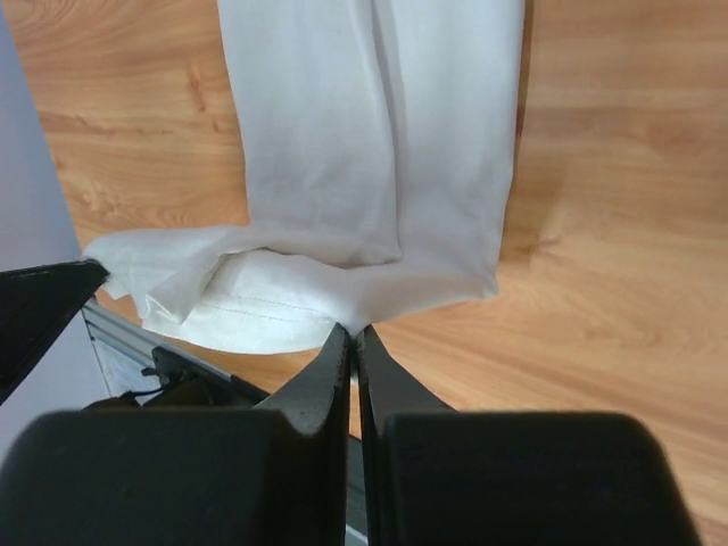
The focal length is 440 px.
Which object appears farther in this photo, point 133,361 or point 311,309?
point 133,361

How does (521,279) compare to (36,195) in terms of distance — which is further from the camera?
(36,195)

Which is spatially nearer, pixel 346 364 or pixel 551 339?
pixel 346 364

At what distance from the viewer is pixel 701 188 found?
0.18 metres

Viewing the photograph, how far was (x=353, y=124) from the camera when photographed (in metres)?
0.26

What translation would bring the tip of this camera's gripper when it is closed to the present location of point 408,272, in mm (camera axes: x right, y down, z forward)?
(22, -20, 37)

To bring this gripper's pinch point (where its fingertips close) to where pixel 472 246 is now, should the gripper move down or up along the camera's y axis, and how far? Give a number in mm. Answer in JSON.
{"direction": "up", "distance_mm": 34}

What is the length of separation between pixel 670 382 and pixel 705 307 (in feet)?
0.14

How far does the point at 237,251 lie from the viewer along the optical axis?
0.17 m

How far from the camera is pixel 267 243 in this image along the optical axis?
0.645 feet

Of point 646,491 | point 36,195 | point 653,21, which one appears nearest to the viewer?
point 646,491

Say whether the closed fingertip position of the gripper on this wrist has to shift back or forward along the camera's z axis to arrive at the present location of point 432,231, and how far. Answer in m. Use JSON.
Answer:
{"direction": "forward", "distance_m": 0.103}

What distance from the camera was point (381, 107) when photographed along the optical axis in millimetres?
246

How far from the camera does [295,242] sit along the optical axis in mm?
201

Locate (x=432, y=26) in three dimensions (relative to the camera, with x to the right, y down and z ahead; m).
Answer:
(0.036, -0.119, 0.214)

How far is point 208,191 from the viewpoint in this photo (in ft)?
1.25

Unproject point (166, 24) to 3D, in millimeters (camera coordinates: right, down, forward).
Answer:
(-149, -191, 337)

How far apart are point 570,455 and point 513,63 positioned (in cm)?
20.7

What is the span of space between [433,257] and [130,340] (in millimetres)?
517

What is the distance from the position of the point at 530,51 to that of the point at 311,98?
13.1 cm

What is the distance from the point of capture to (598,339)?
0.23 meters

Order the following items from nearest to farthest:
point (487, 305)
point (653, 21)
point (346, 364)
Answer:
point (346, 364)
point (653, 21)
point (487, 305)

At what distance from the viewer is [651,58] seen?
0.577ft

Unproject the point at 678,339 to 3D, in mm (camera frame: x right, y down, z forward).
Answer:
(152, 33, 207)

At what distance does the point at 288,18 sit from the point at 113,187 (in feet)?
1.06

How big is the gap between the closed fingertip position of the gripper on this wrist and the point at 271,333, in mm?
36

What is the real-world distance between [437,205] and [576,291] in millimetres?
86
